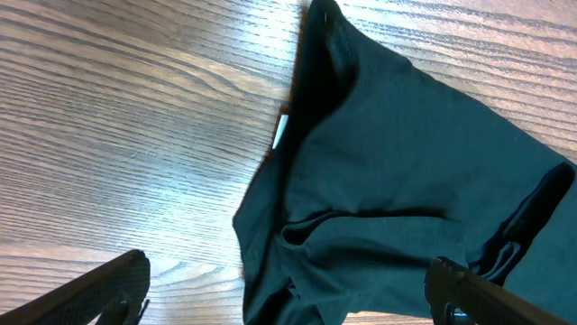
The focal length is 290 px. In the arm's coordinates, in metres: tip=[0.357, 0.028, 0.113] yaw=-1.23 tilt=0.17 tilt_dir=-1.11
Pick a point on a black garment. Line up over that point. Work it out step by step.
Black garment: pixel (403, 180)
Where the gripper would land: (259, 138)
Gap right in the image ≈ 0.105 m
Gap up in the image ≈ -0.032 m
Image right, in the arm's axes = (cos(yaw), sin(yaw)) = (cos(-1.23), sin(-1.23)) = (0.334, -0.942)
Image up, in the arm's axes = (-sin(yaw), cos(yaw)) = (0.942, 0.334)
Move = gap right × image right + gap up × image up = 0.105 × (0.334, -0.942) + (-0.032) × (0.942, 0.334) = (0.005, -0.110) m
Target = tip + move = (0.357, 0.028) + (0.005, -0.110) = (0.362, -0.082) m
Length of the move = √(0.005² + (-0.110)²) = 0.110 m
Lined up already (within 0.02 m)? 0.110 ≥ 0.02, so no
